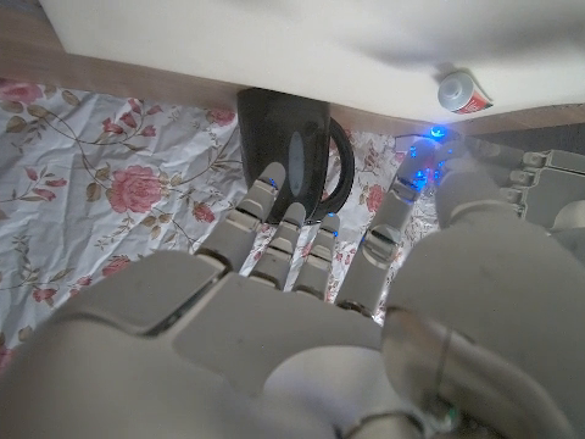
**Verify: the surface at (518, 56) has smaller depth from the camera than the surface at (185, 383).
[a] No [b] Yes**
[a]

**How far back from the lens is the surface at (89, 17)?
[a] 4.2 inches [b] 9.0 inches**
[b]

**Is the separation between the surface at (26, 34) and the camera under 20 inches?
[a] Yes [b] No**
[a]

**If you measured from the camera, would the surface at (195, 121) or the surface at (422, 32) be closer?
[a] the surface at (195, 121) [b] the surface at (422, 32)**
[b]

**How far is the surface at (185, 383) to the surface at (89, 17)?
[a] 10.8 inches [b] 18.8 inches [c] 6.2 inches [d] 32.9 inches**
[a]

